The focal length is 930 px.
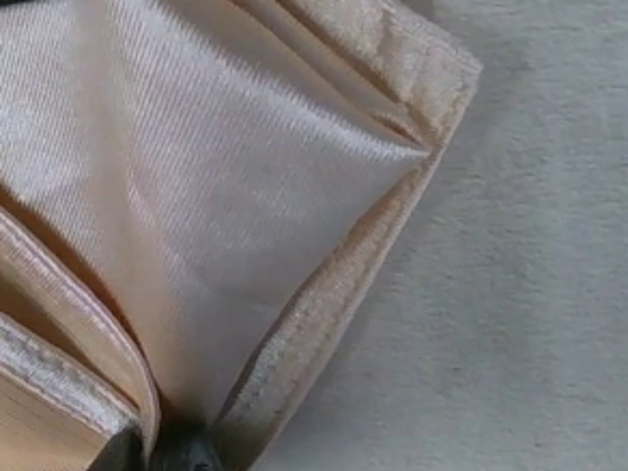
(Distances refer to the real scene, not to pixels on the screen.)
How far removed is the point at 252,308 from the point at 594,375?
0.049 meters

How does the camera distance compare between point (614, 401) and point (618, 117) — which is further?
point (614, 401)

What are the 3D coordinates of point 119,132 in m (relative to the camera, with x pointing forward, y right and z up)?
(0.116, -0.025, 0.013)

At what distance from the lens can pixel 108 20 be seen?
10.9 cm

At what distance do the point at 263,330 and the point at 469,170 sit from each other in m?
0.036

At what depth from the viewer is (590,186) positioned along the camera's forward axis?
12.0 cm

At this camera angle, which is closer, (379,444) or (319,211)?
(319,211)

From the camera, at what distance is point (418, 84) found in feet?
0.376

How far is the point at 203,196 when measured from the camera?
4.65 inches

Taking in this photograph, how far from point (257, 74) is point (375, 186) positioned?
21 millimetres

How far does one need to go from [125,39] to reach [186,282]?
34mm

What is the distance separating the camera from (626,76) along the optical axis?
0.113 meters

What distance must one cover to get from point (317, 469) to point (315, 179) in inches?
2.15

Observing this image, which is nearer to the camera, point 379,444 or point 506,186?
point 506,186

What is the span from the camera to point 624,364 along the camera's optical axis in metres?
0.133

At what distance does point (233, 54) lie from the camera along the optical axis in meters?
0.109

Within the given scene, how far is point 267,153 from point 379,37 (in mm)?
19

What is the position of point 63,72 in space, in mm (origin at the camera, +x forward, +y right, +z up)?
(114, -31, 20)

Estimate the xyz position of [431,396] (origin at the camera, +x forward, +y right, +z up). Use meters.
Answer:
(0.139, 0.017, -0.024)

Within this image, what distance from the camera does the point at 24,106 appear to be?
117 millimetres

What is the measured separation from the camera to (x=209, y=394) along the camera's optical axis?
0.136 metres
